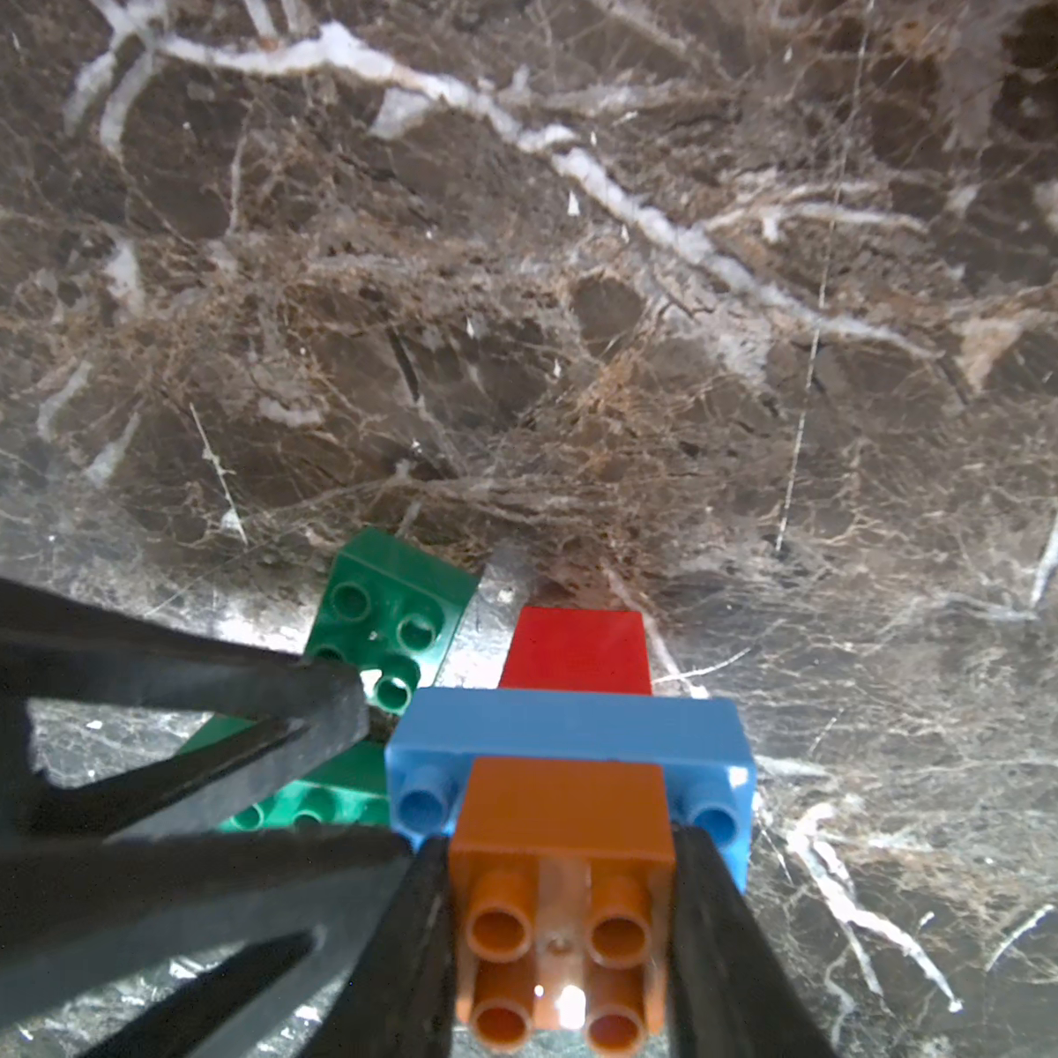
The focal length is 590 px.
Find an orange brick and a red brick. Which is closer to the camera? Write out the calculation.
Orange brick: at (560, 805), depth ≈ 9.0 cm
Red brick: at (577, 651), depth ≈ 13.9 cm
Comparison: 9.0 < 13.9
Closer to the camera: orange brick
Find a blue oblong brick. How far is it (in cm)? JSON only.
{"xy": [569, 724], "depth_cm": 10.9}
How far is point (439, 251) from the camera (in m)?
0.14
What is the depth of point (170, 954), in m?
0.07
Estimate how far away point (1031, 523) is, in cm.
14.3
